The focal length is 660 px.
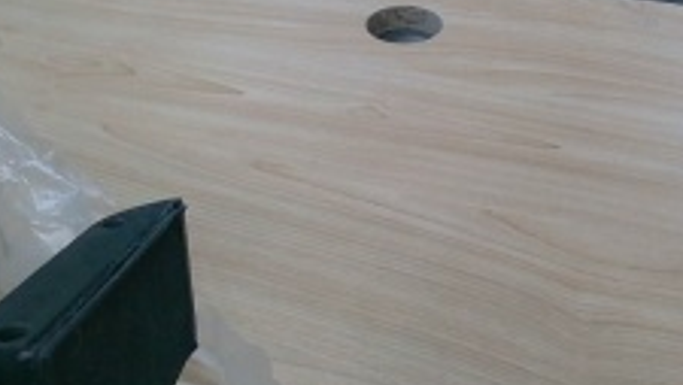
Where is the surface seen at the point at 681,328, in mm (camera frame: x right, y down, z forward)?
(127, 51, 235)

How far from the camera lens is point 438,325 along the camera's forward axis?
24.7 centimetres

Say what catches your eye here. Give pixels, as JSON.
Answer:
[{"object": "clear plastic liner", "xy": [37, 219]}]

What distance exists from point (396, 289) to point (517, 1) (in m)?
0.256

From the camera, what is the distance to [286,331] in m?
0.251

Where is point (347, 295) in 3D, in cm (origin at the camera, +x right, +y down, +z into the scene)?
(0.3, 4.1, 26.1)

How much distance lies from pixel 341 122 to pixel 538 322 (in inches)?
5.95

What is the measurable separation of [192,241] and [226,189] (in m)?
0.034

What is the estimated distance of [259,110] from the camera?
1.172 feet

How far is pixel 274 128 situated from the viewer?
344 mm

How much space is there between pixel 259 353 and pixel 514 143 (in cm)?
16.1

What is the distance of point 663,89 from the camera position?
13.65 inches

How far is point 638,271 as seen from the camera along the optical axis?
0.842 feet

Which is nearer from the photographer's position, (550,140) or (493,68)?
(550,140)

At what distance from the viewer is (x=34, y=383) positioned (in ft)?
0.207

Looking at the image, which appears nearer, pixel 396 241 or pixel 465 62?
pixel 396 241

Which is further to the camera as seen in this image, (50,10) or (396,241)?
(50,10)

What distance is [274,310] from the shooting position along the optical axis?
0.258 meters
